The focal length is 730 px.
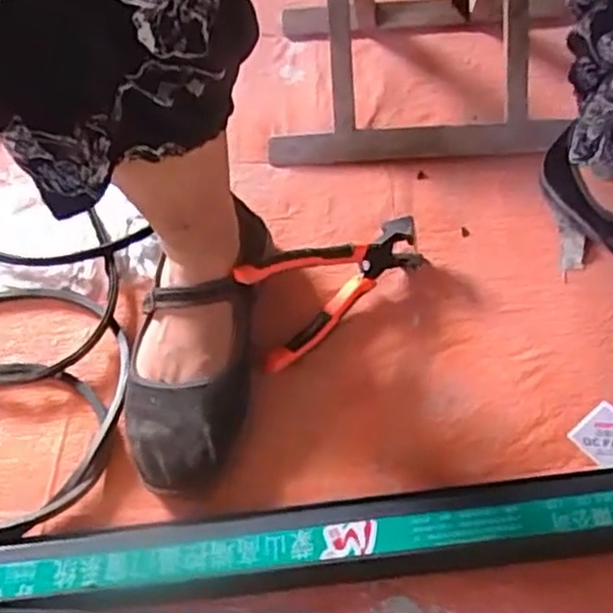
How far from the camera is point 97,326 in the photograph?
2.057ft

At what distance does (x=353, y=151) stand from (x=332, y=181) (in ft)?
0.128

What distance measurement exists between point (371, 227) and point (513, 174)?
141 millimetres

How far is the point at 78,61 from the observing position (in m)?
0.294

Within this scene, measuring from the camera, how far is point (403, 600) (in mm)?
471

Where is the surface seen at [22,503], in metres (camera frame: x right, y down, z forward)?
(-0.210, 0.146, 0.548)

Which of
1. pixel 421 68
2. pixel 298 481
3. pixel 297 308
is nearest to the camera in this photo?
pixel 298 481

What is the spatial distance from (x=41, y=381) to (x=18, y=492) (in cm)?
9.1

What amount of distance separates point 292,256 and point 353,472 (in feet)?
0.552

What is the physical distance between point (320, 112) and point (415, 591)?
19.48 inches

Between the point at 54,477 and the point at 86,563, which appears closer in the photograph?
the point at 86,563

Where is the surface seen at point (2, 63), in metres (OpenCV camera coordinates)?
(-0.118, -0.094, 0.283)

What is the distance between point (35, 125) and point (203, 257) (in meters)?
0.215

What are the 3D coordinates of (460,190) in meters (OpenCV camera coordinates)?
(0.143, -0.108, 0.666)

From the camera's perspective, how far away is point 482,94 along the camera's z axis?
0.736 m

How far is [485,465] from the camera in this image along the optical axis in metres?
0.521

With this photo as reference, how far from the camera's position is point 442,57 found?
780 mm

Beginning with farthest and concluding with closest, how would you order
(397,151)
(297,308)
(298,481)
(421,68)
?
(421,68) → (397,151) → (297,308) → (298,481)

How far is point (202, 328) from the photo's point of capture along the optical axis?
1.779ft

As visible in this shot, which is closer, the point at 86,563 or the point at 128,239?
the point at 86,563

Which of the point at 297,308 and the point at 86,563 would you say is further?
the point at 297,308

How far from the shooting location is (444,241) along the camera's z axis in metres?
0.643

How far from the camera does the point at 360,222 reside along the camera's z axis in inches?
26.00
